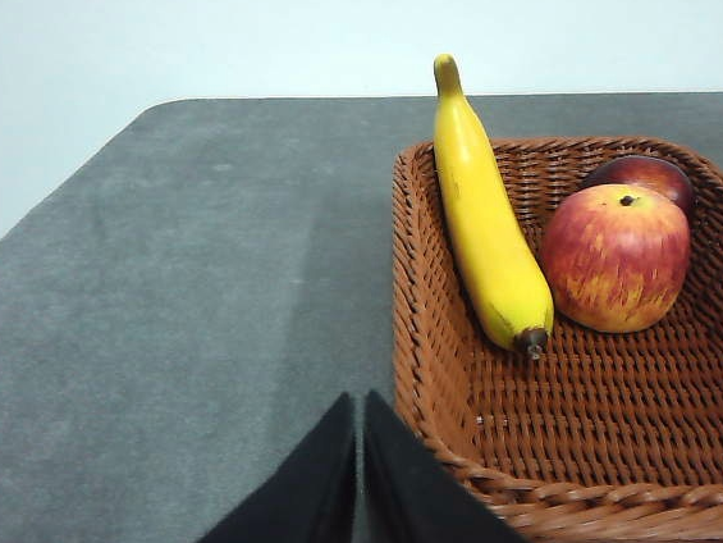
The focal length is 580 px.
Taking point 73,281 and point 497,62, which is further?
point 497,62

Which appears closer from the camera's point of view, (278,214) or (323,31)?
(278,214)

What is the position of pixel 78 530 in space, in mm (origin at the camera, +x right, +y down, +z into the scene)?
(-108, 99, 223)

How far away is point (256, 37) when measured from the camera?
2.181 feet

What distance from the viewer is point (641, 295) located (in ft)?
0.92

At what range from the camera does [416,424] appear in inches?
7.57

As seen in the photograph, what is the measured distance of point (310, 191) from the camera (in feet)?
1.57

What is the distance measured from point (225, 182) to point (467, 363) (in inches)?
11.61

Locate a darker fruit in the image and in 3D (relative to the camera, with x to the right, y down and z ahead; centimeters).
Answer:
(644, 173), at (15.9, -5.5, 32.8)

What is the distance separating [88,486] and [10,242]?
244 mm

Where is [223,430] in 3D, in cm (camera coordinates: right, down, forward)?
(-6.3, 7.3, 26.5)

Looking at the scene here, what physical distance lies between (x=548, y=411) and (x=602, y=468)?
3.3cm

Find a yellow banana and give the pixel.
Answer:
(485, 231)

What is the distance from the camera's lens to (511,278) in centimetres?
27.8

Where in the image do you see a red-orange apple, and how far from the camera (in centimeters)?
[616,256], 27.5 centimeters

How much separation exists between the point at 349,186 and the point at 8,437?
12.05 inches

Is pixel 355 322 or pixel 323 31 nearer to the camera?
pixel 355 322

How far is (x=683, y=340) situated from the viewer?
30.4 cm

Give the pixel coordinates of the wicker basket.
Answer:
(453, 448)

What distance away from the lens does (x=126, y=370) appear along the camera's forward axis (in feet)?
0.98

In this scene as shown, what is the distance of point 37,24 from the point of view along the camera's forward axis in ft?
2.19
